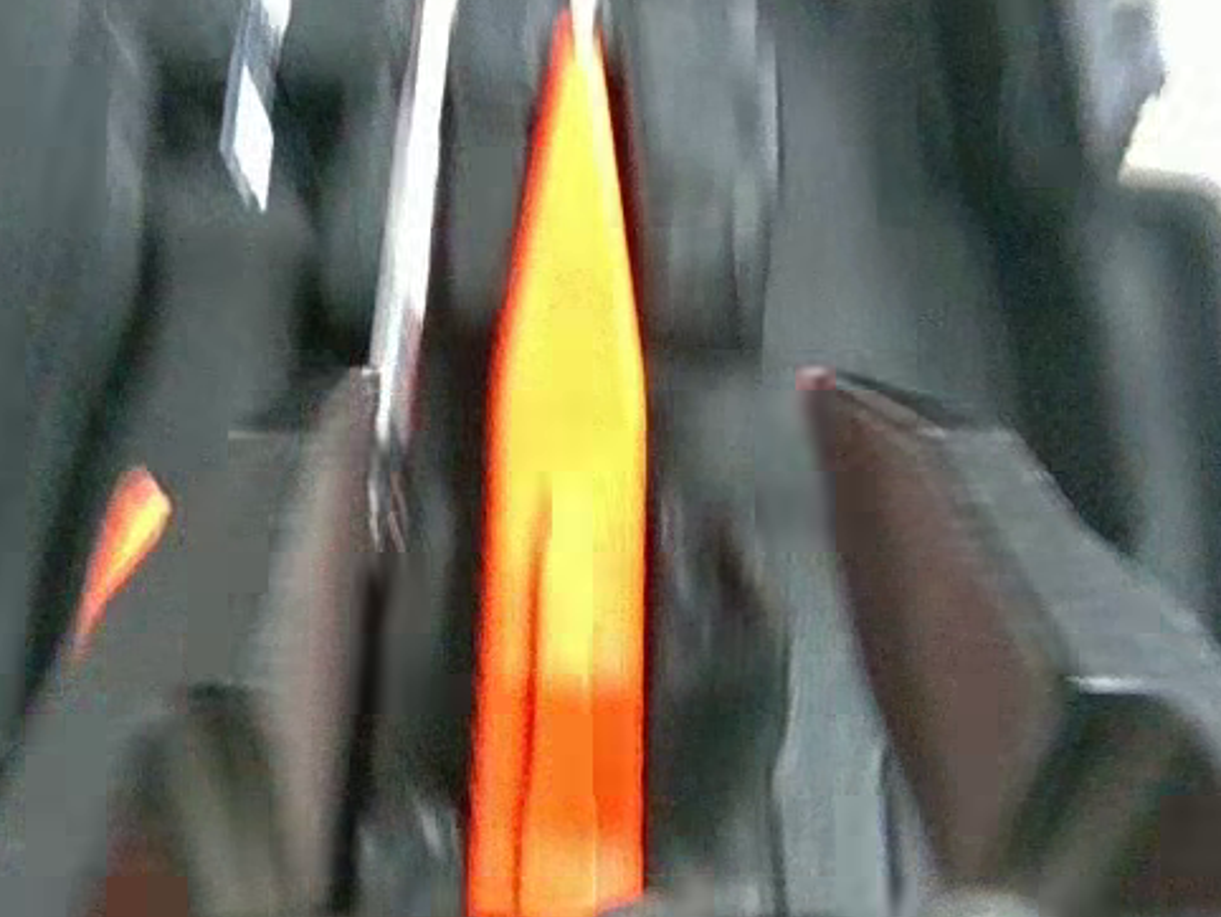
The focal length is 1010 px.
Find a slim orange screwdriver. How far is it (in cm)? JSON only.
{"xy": [558, 748], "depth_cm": 9.5}
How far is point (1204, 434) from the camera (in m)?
0.107
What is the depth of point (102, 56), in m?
0.129
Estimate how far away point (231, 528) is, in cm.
9.8
